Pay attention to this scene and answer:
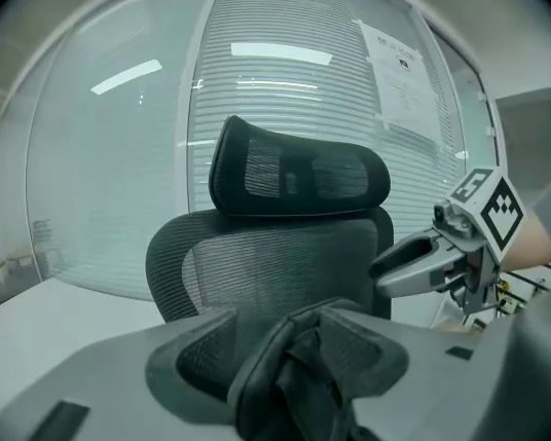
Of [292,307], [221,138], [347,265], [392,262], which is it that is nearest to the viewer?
[221,138]

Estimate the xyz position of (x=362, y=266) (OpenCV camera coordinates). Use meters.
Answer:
(0.193, 0.101, 0.308)

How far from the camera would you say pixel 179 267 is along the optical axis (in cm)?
16.1

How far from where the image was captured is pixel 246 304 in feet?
0.67

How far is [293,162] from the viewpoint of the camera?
24.9 cm

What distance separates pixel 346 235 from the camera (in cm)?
29.4

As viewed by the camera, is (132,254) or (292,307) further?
(132,254)

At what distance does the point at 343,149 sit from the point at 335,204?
12.2 cm

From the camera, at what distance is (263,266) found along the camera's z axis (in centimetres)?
21.9

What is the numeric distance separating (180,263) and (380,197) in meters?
0.37

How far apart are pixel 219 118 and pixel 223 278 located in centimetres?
36.6

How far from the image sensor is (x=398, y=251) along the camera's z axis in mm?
180

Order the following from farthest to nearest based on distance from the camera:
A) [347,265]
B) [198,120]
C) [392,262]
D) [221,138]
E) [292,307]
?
[198,120], [347,265], [292,307], [392,262], [221,138]

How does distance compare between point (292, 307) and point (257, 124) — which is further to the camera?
point (257, 124)

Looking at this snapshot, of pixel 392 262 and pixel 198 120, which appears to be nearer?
pixel 392 262

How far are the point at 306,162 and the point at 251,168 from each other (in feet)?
0.37

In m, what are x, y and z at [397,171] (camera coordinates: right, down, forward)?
(0.364, -0.154, 0.388)

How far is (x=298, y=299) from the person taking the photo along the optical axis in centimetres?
24.2

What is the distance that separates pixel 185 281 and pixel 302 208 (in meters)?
0.20

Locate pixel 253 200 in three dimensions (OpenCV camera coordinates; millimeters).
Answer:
(-29, -26, 200)

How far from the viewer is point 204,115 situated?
331 mm

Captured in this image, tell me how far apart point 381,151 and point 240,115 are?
15.52 inches

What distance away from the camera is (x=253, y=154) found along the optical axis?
7.93 inches
